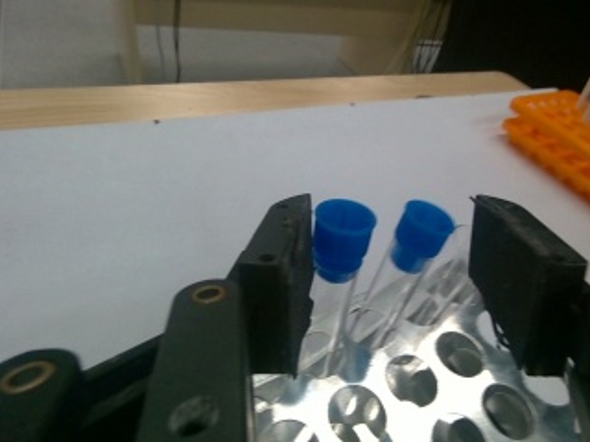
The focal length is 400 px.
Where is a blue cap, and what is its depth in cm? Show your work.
Pixel: (345, 220)
Edge pixels: (344, 199), (344, 280)
Size in the image = 280 - 199 = 81 px
Physical size ≈ 2.0 cm
Distance from the camera = focal length · physical size / size in the image = 400 · 2.0 / 81 = 9.9 cm
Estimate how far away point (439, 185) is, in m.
0.362
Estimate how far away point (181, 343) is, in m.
0.060
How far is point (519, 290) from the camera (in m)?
0.082
